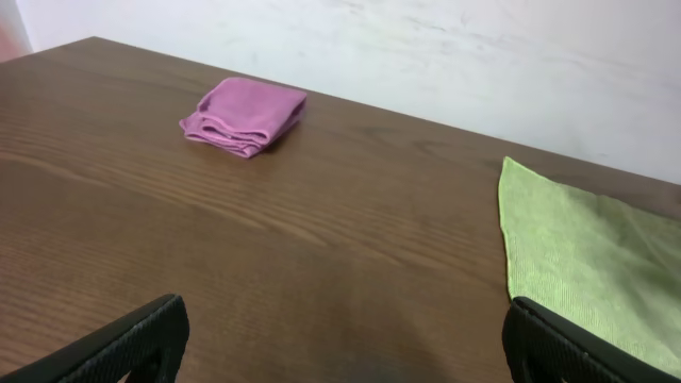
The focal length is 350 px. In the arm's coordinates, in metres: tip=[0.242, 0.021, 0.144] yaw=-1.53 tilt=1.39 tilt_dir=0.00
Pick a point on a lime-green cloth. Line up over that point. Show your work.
Lime-green cloth: pixel (594, 249)
Spot straight below the gripper: below the picture
Gap right in the picture: about 0.335 m
Gap up in the picture: about 0.229 m
Picture right, in the arm's axes = (cos(yaw), sin(yaw)) = (cos(-1.53), sin(-1.53)) = (0.041, -0.999)
Picture up, in the arm's axes = (-sin(yaw), cos(yaw)) = (0.999, 0.041)
Move = gap right * picture right + gap up * picture up = 0.335 * (0.041, -0.999) + 0.229 * (0.999, 0.041) = (0.243, -0.325) m
New position = tip + move = (0.242, 0.021) + (0.243, -0.325) = (0.485, -0.304) m
Distance to move = sqrt(0.243^2 + (-0.325)^2) = 0.406 m
Already lined up (within 0.02 m)? 0.406 >= 0.02, so no
